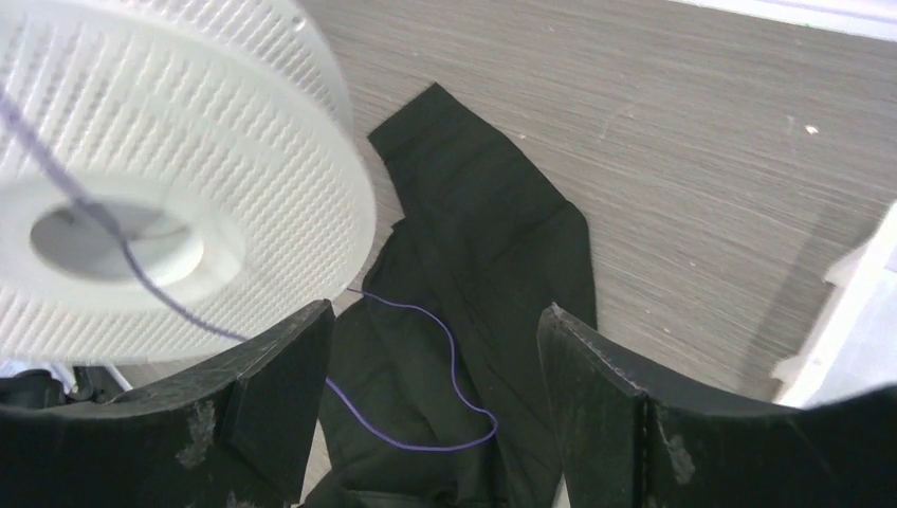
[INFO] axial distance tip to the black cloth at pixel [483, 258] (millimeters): 209
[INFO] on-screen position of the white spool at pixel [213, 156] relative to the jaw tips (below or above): above
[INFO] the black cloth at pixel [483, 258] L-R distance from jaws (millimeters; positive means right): 44
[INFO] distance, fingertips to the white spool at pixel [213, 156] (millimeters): 90
